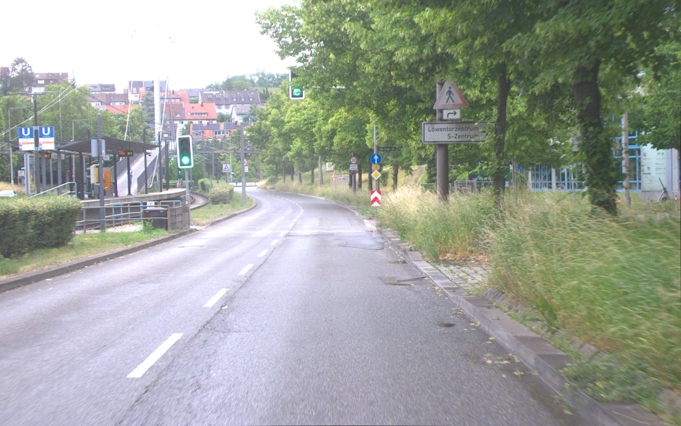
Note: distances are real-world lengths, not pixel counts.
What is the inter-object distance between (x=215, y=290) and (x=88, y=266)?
19.0ft

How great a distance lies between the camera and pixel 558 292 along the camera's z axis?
37.8 ft

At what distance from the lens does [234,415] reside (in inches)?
329

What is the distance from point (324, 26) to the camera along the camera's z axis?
114 ft

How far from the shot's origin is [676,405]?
7.29m

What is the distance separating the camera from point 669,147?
218ft

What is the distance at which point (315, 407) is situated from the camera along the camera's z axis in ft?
28.3

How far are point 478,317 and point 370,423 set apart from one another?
6571 millimetres

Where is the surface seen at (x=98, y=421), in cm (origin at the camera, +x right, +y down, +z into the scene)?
(-161, 142, 816)

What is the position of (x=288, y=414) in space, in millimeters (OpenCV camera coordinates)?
(-336, 1394, 8293)

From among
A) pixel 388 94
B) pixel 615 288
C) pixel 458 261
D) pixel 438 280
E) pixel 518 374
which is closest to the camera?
pixel 615 288

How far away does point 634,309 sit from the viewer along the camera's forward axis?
8.78 m

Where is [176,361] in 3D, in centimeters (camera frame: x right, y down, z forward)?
(-144, 135, 1085)

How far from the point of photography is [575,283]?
10.7 m

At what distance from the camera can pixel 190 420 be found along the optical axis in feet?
27.3

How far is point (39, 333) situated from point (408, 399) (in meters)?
5.44

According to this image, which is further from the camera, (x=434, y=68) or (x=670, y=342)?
(x=434, y=68)

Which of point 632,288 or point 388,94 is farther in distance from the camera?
point 388,94

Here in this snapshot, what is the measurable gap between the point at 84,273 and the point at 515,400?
14.5m

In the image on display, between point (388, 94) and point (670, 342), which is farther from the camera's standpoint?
point (388, 94)

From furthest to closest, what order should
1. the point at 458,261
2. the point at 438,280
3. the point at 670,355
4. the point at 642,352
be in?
1. the point at 458,261
2. the point at 438,280
3. the point at 642,352
4. the point at 670,355

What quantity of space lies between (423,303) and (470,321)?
93.8 inches

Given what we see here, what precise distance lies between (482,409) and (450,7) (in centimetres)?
868
